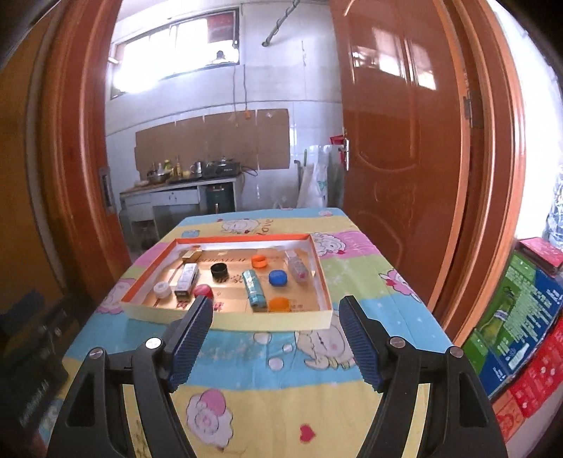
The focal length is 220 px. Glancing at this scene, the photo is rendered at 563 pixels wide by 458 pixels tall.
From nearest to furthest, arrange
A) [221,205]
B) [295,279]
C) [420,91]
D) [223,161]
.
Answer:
[295,279]
[420,91]
[223,161]
[221,205]

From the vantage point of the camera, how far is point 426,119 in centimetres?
44.8

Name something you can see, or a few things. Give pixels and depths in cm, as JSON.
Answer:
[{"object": "shallow orange-rimmed cardboard tray", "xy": [225, 319], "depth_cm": 24.8}, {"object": "cartoon-printed tablecloth", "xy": [281, 356], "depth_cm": 21.9}, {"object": "teal tube", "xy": [253, 289], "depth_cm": 31.4}]

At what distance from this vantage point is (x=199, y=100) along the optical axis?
1.873m

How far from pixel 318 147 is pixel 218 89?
1.272 m

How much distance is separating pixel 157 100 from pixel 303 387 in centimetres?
277.4

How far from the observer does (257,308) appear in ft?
0.962

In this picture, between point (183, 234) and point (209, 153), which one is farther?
point (209, 153)

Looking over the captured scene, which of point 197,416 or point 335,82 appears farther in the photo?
point 335,82

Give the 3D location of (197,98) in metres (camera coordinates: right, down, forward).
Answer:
(-0.866, -1.539, 1.863)

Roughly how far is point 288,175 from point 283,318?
2138 millimetres

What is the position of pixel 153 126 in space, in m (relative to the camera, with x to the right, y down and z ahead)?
(-1.423, -1.310, 1.930)

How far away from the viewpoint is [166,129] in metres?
1.966

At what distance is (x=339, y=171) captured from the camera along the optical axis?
1783mm

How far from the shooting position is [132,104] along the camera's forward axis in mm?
1780

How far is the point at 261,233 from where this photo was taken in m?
0.544

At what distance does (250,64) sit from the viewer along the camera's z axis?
1748 millimetres

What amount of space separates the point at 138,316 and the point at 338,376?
277mm
